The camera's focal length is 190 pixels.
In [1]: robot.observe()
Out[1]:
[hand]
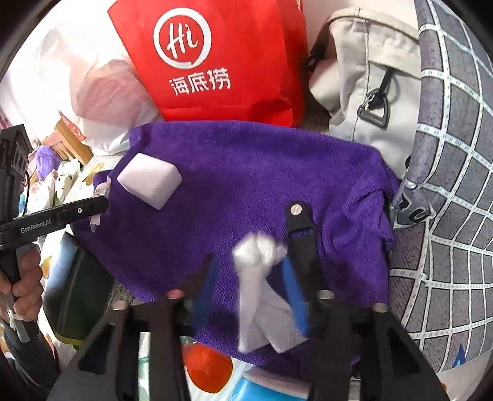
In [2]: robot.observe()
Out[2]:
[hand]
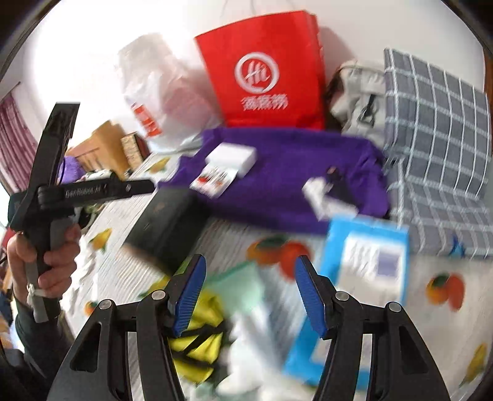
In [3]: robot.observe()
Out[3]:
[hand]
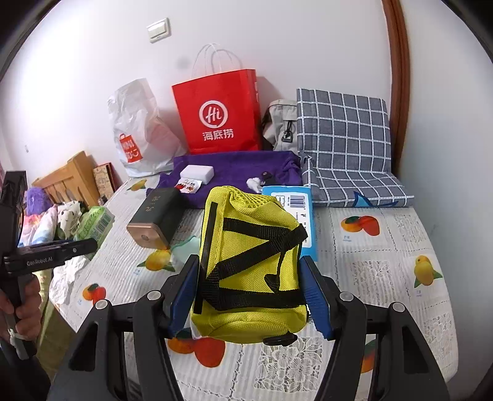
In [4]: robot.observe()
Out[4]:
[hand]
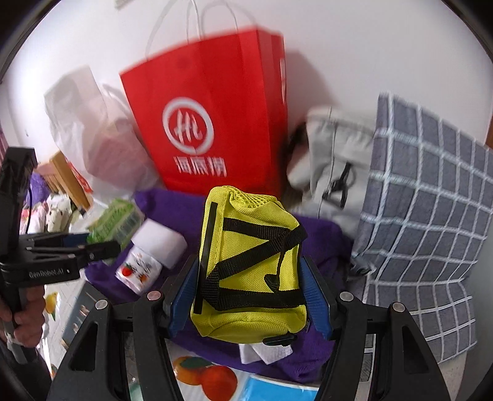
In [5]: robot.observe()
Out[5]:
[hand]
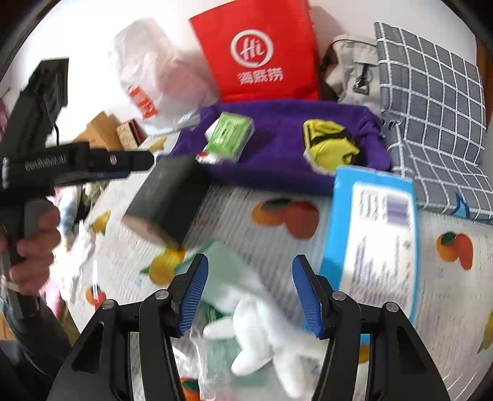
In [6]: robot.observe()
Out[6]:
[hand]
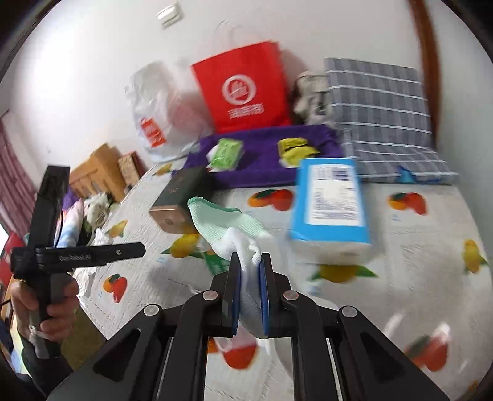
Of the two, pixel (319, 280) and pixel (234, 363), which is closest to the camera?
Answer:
That's pixel (234, 363).
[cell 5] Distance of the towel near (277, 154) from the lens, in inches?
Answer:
It's 11.2 inches away.
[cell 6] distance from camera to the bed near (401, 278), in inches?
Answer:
Estimated at 6.6 inches.
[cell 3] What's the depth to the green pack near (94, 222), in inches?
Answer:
7.3 inches or so.
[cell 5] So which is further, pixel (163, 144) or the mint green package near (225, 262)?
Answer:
Pixel (163, 144) is the farther one.
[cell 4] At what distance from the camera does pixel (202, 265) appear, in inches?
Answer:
That's 4.0 inches.
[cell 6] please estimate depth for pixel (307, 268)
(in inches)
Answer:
Pixel (307, 268) sits about 8.8 inches away.
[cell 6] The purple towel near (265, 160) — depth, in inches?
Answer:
About 16.4 inches.
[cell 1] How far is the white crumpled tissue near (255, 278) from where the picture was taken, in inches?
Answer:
Estimated at 5.0 inches.
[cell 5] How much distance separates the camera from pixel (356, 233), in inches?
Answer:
Roughly 5.2 inches from the viewpoint.
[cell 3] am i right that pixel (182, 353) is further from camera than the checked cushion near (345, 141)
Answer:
no
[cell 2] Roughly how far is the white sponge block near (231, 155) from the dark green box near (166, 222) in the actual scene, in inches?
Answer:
Estimated: 6.7 inches.
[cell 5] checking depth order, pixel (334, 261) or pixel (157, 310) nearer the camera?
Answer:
It's pixel (157, 310).
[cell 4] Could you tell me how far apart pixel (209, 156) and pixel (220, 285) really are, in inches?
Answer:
Roughly 7.9 inches in a straight line.
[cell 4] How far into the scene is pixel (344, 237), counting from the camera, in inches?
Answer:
Close to 9.1 inches.
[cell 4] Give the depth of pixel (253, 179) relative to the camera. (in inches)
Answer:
10.5 inches, roughly.
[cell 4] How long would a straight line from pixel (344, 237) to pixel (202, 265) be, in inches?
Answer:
Around 7.8 inches.
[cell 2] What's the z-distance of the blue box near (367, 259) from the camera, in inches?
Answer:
The blue box near (367, 259) sits about 5.5 inches away.
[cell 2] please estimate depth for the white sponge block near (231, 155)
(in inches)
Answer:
Around 13.0 inches.
